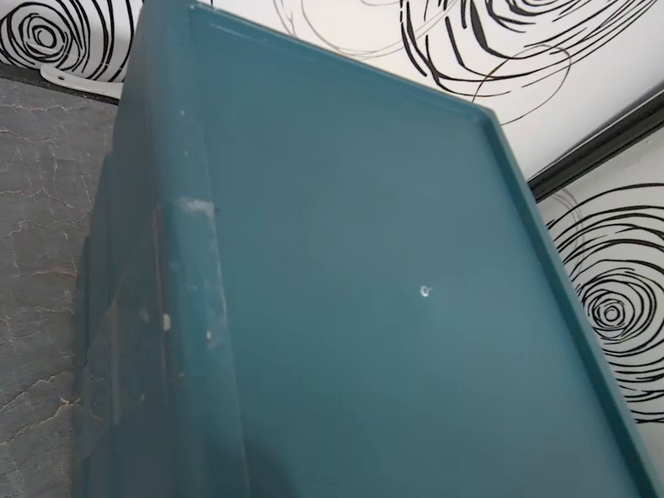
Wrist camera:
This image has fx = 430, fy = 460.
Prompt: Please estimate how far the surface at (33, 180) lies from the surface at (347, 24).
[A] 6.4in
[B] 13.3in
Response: B

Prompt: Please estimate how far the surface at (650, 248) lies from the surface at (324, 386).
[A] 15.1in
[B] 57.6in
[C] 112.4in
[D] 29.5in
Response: D

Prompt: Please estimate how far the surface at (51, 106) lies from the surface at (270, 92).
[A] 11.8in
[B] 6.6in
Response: A

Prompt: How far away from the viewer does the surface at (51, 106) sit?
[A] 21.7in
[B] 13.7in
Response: B

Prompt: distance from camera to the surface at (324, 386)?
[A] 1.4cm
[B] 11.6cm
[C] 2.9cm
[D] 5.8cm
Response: B

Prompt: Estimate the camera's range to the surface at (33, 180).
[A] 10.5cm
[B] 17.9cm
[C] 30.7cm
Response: C

